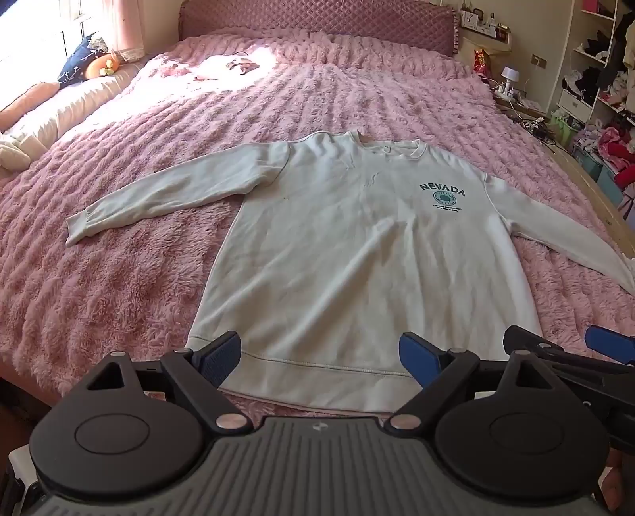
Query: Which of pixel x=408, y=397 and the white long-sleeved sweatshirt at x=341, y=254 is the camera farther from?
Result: white long-sleeved sweatshirt at x=341, y=254
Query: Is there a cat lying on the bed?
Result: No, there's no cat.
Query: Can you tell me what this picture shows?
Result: A white sweatshirt is spread out on a fluffy pink bed, with a dark gripper in the foreground and cluttered shelves off to the right.
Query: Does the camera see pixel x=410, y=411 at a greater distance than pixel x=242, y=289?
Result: No.
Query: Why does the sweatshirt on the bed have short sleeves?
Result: It doesn't; the sweatshirt has long sleeves.
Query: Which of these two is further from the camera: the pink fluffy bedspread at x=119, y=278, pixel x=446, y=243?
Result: pixel x=446, y=243
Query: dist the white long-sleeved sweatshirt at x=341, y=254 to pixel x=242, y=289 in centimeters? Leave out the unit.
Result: 14.6
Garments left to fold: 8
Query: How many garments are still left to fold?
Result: 8 garments
